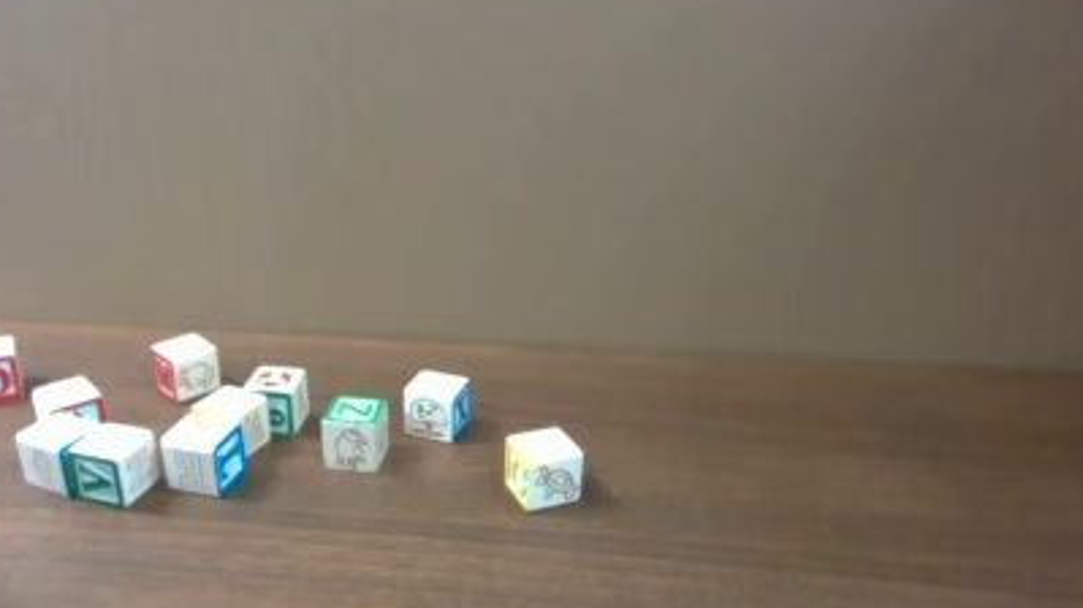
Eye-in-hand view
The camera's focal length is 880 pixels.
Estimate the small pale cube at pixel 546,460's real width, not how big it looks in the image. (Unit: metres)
About 0.039 m.
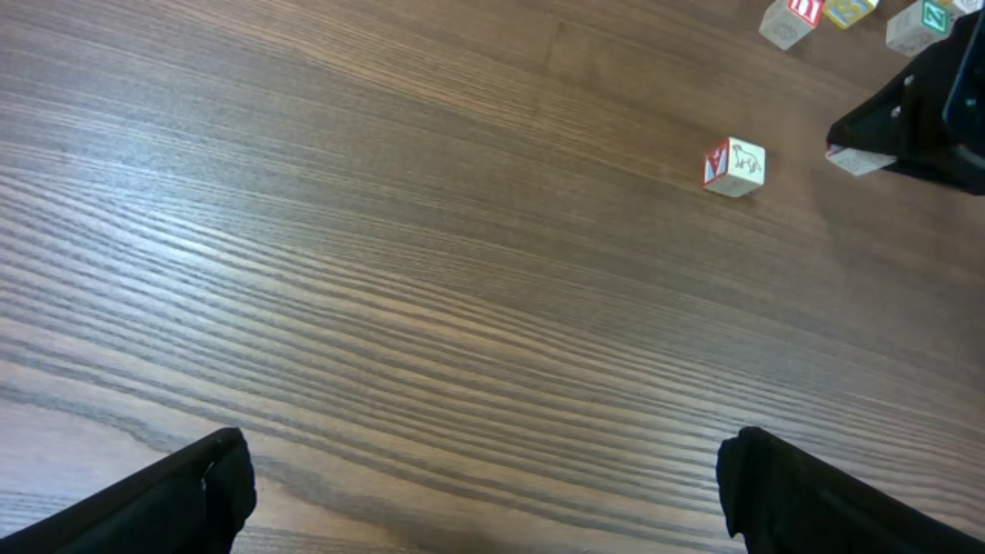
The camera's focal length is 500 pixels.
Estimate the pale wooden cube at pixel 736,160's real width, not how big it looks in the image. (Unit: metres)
About 0.040 m.
